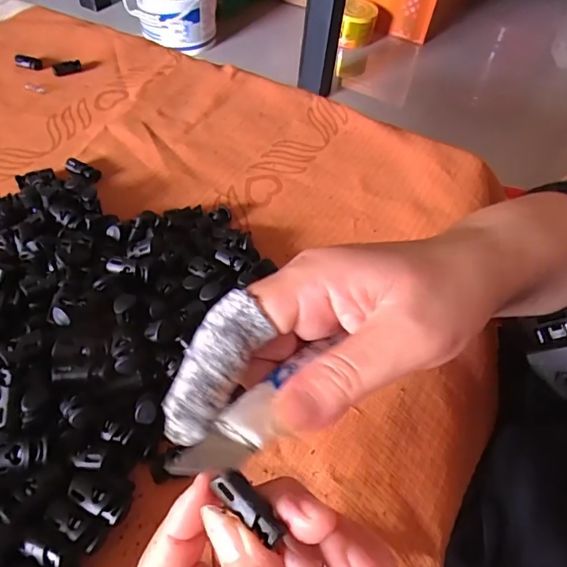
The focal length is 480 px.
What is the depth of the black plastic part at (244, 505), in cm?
15.1
